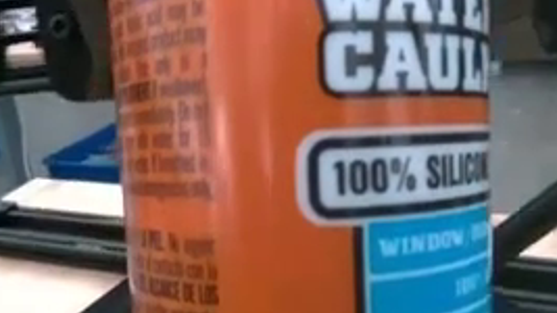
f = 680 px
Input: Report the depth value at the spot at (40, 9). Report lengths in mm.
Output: 144 millimeters
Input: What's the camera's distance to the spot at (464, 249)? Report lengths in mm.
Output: 75 millimeters
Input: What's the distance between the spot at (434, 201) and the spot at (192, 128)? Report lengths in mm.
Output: 27 millimeters
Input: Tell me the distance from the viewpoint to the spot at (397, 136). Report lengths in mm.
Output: 70 millimeters
